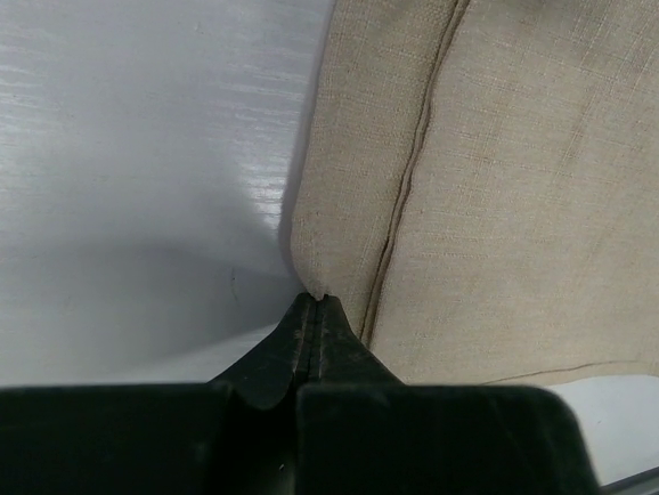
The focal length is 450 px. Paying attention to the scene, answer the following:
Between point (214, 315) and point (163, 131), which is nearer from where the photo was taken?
point (163, 131)

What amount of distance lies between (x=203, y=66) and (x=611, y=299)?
8.40 inches

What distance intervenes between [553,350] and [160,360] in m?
0.182

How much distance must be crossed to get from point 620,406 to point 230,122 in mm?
309

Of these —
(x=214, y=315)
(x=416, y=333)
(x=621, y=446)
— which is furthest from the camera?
(x=621, y=446)

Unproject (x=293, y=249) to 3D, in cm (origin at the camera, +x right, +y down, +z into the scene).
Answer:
(-1.1, 0.1, 13.9)

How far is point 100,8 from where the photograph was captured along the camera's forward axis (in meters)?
0.095

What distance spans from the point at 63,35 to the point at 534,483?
4.47 inches

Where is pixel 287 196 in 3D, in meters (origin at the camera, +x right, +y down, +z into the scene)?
(-0.012, -0.015, 0.131)

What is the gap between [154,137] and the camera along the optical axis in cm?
11.0

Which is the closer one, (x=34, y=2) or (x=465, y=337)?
(x=34, y=2)

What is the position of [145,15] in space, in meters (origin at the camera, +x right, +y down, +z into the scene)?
(-0.041, -0.051, 0.099)

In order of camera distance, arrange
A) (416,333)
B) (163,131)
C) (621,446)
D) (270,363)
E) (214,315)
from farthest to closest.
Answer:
(621,446)
(416,333)
(214,315)
(163,131)
(270,363)

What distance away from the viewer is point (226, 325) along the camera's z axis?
141 millimetres

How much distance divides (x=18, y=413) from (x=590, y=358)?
0.261m

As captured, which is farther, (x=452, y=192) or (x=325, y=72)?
(x=452, y=192)

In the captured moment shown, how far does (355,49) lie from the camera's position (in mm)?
119

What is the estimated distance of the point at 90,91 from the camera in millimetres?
101

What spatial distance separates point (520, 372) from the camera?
213 mm

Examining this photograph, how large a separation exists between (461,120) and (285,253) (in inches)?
2.76

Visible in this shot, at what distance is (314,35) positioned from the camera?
0.115 m

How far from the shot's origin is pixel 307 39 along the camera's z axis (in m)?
0.114

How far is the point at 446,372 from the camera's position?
0.191m
